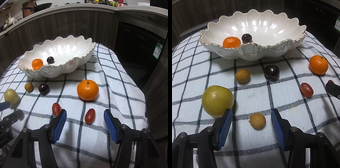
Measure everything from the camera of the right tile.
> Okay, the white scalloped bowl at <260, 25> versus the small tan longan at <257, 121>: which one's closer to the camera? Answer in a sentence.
Of the white scalloped bowl at <260, 25> and the small tan longan at <257, 121>, the shallower in depth is the small tan longan.
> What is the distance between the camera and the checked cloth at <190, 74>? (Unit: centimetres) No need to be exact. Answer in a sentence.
Along the camera's viewing axis, the checked cloth at <190, 74> is 20 cm out.
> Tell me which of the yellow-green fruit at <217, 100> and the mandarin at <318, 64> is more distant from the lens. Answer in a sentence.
Measured from the camera, the farther of the yellow-green fruit at <217, 100> and the mandarin at <318, 64> is the mandarin.
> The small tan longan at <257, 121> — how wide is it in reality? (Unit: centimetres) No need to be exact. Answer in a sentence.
A gripper closing on the small tan longan at <257, 121> needs an opening of about 2 cm.
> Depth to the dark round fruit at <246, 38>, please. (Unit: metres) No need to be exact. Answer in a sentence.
Relative to the camera, the dark round fruit at <246, 38> sits at a depth of 0.23 m.
